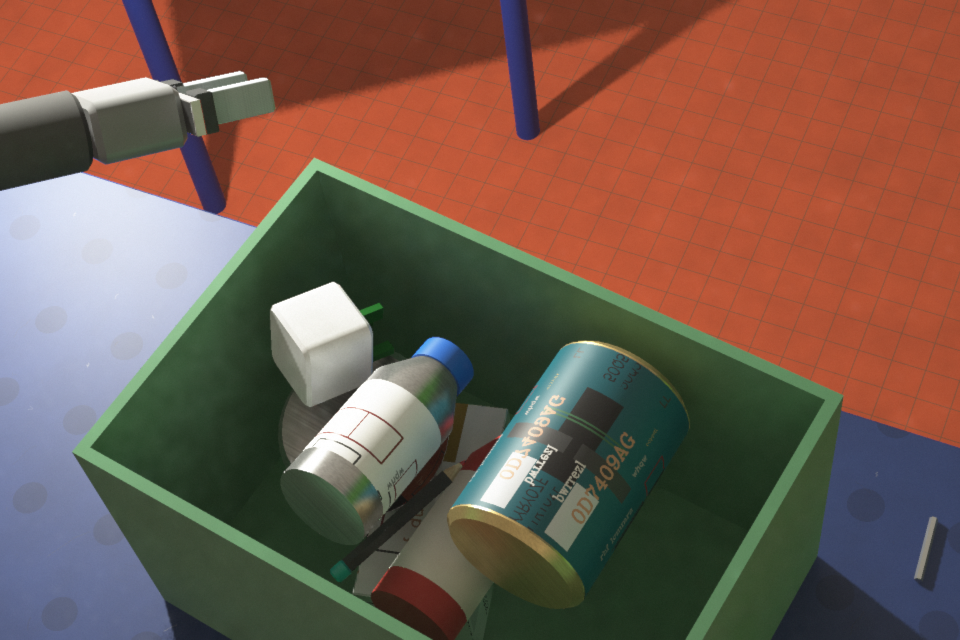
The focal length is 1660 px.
(1) how wide is the can at pixel x=569, y=474, more than 50 millimeters? Return a boolean.
Solution: True
(2) How long is the can at pixel x=569, y=474 from one end to the other?
Solution: Approx. 127 millimeters.
